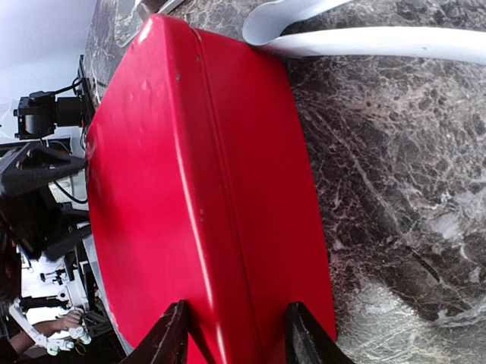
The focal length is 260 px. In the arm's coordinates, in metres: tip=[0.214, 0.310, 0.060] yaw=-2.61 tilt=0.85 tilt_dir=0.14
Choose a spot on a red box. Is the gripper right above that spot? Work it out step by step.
Red box: pixel (205, 208)
Where the gripper would land: (236, 314)
Offset right in the image: about -0.001 m
Offset up in the image: about 0.045 m
Image right, in the arm's axes = (cos(yaw), sin(yaw)) = (cos(-2.61), sin(-2.61)) = (-0.862, -0.507)
Image up, in the arm's axes = (-sin(yaw), cos(yaw)) = (0.507, -0.862)
Move = offset right * image right + offset up * image up = -0.001 * (-0.862, -0.507) + 0.045 * (0.507, -0.862) = (0.024, -0.038) m
Target = tip + move = (0.214, 0.310) + (0.024, -0.038) = (0.238, 0.272) m
Distance to move = sqrt(0.024^2 + (-0.038)^2) = 0.045 m
Lined up (within 0.02 m)? 0.045 >= 0.02, so no
